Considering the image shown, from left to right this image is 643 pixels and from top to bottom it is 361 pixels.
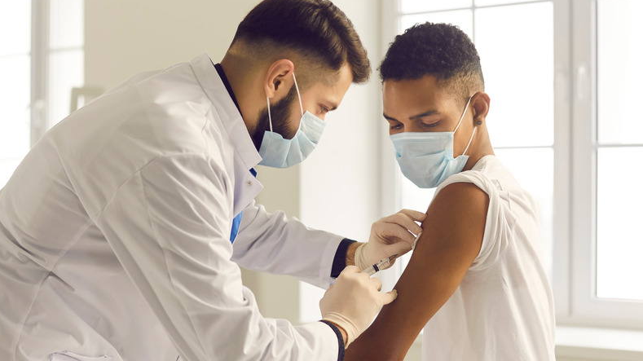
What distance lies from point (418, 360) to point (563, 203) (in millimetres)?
812

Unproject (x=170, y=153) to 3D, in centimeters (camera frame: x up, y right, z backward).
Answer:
(4, -22, -97)

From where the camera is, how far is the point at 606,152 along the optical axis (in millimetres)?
2408

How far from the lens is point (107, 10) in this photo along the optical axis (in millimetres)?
2661

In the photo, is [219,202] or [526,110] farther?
[526,110]

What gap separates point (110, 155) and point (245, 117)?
31 centimetres

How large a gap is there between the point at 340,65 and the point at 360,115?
128 cm

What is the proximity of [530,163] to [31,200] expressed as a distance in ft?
6.20

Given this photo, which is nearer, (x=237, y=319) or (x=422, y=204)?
(x=237, y=319)

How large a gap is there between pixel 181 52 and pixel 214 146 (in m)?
1.49

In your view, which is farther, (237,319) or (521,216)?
(521,216)

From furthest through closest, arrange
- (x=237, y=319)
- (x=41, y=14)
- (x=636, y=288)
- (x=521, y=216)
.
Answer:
(x=41, y=14) → (x=636, y=288) → (x=521, y=216) → (x=237, y=319)

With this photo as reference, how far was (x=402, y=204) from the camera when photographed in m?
2.65

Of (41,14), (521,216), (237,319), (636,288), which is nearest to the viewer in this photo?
(237,319)

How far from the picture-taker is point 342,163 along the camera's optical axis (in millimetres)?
2448

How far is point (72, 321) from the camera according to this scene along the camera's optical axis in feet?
3.50

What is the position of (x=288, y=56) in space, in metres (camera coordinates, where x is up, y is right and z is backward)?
(0.23, -0.06, -1.22)

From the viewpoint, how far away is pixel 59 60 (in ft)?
12.5

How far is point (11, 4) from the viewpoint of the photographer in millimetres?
3907

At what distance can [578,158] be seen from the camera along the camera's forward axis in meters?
2.41

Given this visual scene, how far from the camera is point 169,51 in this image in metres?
2.49

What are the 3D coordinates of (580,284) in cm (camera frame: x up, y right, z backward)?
(-38, 94, -242)

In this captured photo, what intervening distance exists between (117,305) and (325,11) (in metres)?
0.65
